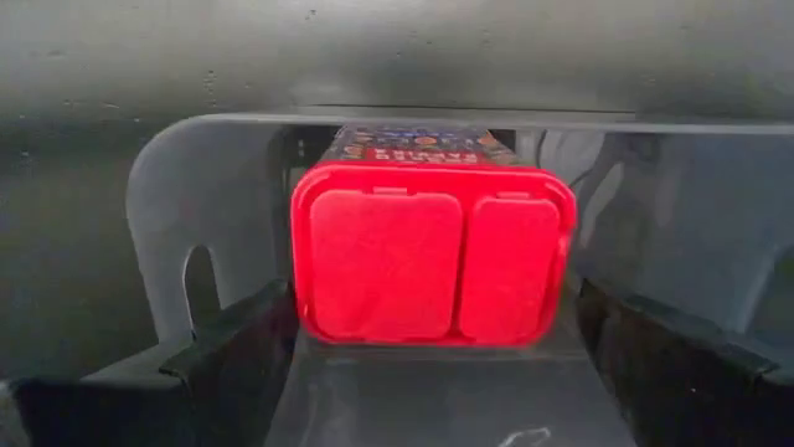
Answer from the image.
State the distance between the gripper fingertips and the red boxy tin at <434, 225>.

35 millimeters

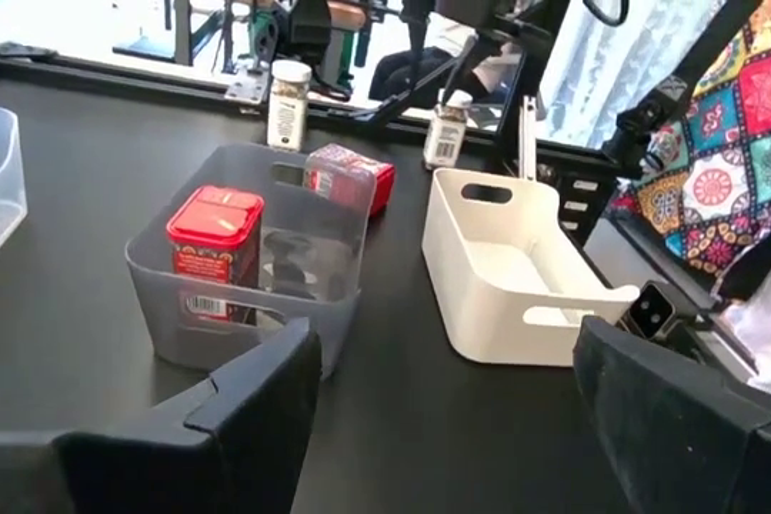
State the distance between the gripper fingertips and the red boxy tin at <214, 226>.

222 millimeters

